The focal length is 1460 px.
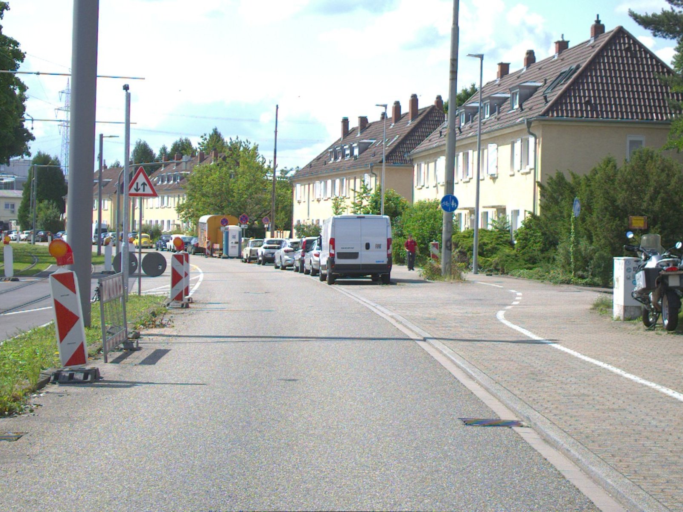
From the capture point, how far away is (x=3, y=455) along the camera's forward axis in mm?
10439

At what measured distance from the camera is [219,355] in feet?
63.2

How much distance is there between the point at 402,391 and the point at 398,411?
6.07 ft

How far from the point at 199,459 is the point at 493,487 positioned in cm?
215

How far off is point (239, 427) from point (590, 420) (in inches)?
115

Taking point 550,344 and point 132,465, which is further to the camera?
point 550,344

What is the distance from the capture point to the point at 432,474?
953cm

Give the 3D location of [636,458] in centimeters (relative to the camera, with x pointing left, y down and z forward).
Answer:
(-202, 138, 1004)

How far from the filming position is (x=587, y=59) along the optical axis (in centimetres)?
6344

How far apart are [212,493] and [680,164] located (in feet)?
134

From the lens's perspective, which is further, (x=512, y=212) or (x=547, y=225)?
(x=512, y=212)

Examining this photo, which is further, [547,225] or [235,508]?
[547,225]

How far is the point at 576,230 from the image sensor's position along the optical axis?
2032 inches

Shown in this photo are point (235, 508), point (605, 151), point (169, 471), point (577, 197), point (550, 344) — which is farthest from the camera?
point (605, 151)

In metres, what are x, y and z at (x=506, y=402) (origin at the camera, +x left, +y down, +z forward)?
(-1.54, 1.36, 13.71)

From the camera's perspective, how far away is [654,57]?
59643mm

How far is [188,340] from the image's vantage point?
2202 cm

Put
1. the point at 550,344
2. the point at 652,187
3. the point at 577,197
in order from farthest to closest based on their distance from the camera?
the point at 577,197 → the point at 652,187 → the point at 550,344

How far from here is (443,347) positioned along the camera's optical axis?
20216 mm

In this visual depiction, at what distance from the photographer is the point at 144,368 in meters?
17.3

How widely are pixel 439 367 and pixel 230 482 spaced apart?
8.27 metres

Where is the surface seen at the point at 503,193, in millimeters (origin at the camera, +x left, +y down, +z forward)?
(-7265, -2774, 65932)

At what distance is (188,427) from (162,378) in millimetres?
4572
